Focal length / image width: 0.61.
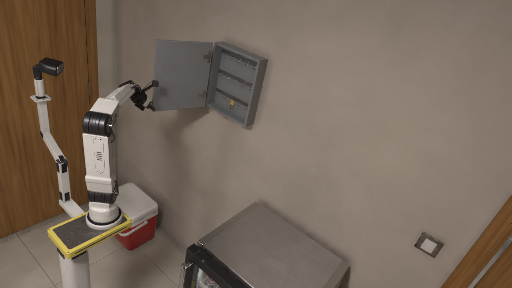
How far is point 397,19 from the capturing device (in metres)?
1.154

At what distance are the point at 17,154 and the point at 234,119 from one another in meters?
1.517

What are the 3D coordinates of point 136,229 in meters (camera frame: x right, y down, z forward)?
(-0.867, 0.621, 2.286)

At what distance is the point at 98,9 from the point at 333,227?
1993 mm

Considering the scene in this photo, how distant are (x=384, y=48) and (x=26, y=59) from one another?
1.975 m

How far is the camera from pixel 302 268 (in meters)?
1.463

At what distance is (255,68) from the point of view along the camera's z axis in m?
1.566

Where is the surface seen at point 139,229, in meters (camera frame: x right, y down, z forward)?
(-0.865, 0.634, 2.337)

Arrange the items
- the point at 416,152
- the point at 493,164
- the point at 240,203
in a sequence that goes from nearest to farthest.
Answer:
the point at 493,164, the point at 416,152, the point at 240,203

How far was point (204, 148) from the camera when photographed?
2.012 meters

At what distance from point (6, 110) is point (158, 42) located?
3.939 ft

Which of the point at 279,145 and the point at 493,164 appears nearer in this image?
the point at 493,164

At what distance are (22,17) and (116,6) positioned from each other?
576 mm

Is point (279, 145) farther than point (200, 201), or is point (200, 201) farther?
point (200, 201)

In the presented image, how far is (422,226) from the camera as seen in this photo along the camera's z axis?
1.308 meters

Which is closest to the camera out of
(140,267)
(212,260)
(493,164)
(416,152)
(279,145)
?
(493,164)

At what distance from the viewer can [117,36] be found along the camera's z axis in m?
2.250

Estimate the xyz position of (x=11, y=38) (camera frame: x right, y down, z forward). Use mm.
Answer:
(-1372, -592, 1767)

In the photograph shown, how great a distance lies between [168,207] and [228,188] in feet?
2.446

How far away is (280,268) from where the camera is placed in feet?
4.715

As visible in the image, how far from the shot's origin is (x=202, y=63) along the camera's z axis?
1.618 metres

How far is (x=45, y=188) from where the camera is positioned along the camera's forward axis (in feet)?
7.667

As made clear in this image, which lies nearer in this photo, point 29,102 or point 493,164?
point 493,164
